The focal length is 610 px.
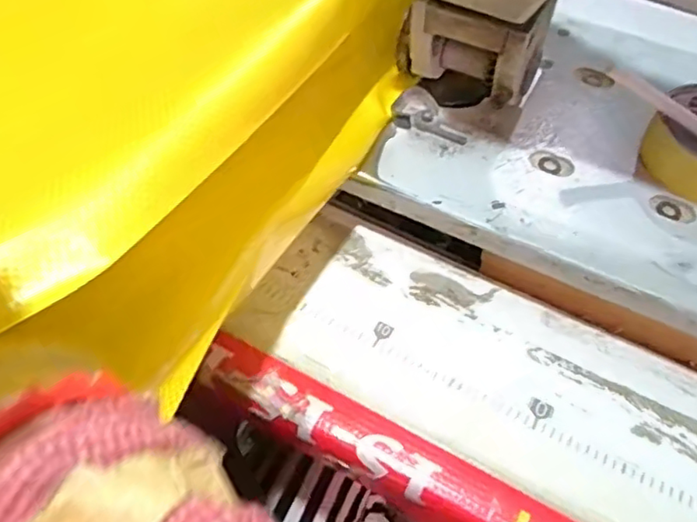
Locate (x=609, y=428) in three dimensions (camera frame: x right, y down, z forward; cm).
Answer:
(14.5, 9.3, 33.5)

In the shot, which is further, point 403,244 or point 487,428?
point 403,244

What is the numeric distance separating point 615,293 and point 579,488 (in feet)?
0.35

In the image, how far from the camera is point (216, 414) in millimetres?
408

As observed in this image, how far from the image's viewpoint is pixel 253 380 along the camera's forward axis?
347 mm

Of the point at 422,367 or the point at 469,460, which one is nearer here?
the point at 469,460

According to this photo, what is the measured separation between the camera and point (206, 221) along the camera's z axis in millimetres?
362

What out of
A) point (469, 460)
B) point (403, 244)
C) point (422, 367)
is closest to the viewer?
point (469, 460)

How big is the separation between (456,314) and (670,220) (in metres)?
0.14

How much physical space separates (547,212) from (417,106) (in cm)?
11.2

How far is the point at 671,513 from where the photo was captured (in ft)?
1.01

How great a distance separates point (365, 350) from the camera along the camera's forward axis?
362mm

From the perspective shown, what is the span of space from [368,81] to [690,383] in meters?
0.28

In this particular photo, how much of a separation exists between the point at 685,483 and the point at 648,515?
3.1 cm

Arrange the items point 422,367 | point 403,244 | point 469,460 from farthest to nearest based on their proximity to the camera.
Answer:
1. point 403,244
2. point 422,367
3. point 469,460

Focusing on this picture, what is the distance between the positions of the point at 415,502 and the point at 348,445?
0.148ft

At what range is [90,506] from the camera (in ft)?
0.56

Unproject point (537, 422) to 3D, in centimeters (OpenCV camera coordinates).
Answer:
(10.5, 9.0, 33.6)

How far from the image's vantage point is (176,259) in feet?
1.16

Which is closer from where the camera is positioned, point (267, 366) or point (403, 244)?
point (267, 366)

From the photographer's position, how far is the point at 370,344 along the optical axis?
36.5cm

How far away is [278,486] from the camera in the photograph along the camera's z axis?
19.42 inches

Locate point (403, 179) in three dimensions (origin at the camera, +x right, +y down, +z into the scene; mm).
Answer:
(33, -50, 372)
